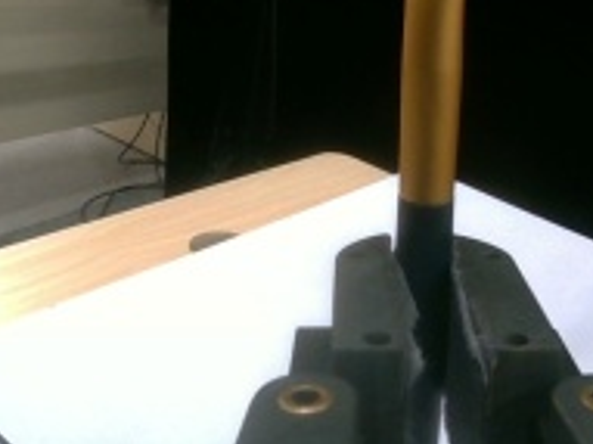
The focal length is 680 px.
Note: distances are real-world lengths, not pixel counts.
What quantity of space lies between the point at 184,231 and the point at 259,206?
3.28 inches

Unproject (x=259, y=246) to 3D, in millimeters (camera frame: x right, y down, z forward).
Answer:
(-25, 18, 481)

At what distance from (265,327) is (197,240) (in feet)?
0.46

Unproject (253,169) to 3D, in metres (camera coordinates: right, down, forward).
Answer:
(-0.104, -0.129, 1.694)

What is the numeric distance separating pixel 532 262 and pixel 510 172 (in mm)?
800

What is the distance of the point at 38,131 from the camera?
1744mm

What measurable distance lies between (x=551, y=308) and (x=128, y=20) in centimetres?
160.6

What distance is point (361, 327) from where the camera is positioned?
79mm

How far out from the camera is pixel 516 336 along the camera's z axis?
0.249 feet

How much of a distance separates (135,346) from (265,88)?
1.29m

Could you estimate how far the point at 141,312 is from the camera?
39.5cm

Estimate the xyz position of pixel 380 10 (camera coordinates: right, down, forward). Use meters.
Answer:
(0.179, -0.444, 1.427)

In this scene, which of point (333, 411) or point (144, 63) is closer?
point (333, 411)

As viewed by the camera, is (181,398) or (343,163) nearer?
(181,398)

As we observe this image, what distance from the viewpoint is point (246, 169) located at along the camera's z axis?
5.561ft

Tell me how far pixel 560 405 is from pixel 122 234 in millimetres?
469

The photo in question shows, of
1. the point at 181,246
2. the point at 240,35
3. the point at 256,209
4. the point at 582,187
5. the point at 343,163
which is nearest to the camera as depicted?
the point at 181,246

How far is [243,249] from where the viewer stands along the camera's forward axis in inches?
18.69

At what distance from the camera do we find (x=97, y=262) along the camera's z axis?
470mm

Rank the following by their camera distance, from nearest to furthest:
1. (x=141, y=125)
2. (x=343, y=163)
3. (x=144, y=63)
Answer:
1. (x=343, y=163)
2. (x=144, y=63)
3. (x=141, y=125)

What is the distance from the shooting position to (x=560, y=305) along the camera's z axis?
1.516ft

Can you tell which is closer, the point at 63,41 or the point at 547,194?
the point at 547,194

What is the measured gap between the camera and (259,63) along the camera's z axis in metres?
1.58
